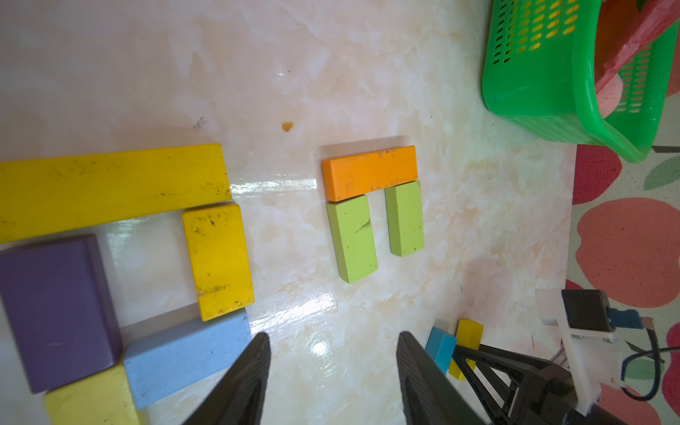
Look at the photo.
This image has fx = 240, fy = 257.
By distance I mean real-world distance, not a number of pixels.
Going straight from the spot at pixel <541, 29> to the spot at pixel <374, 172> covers eight inches.
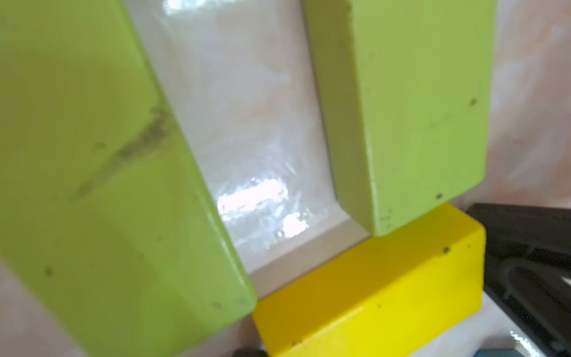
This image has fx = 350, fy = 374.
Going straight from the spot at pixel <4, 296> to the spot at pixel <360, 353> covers three inches.
